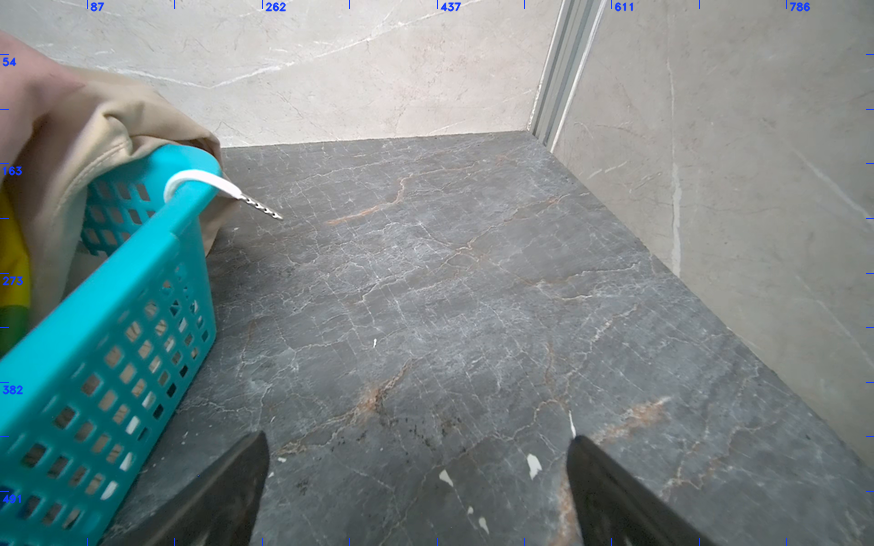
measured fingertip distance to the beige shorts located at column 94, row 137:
185mm
